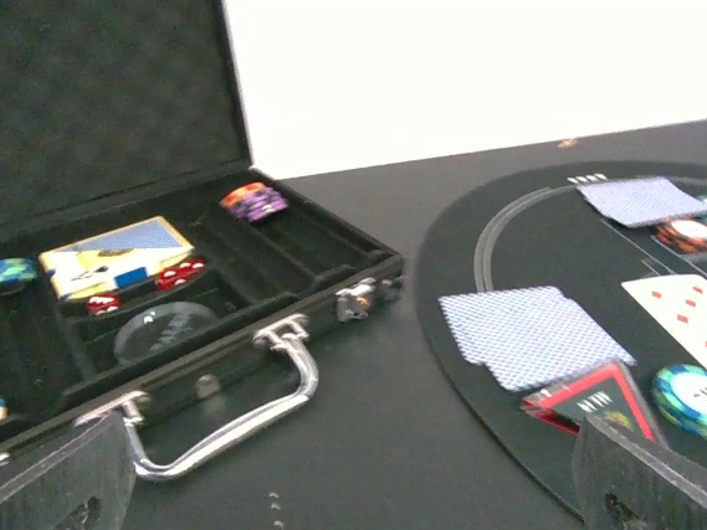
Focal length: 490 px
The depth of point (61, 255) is 35.0 centimetres.
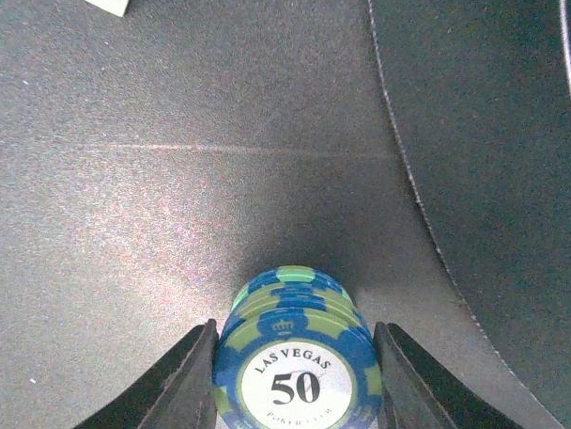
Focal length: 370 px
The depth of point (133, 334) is 11.9 centimetres.
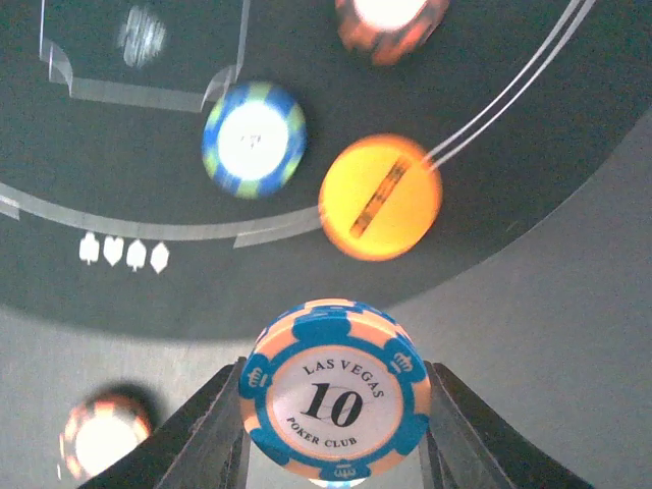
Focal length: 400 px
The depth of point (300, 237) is 17.4 centimetres.
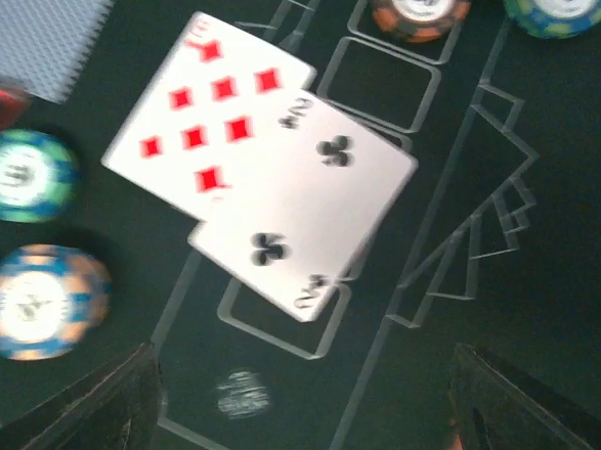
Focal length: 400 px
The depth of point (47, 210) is 16.9 centimetres.
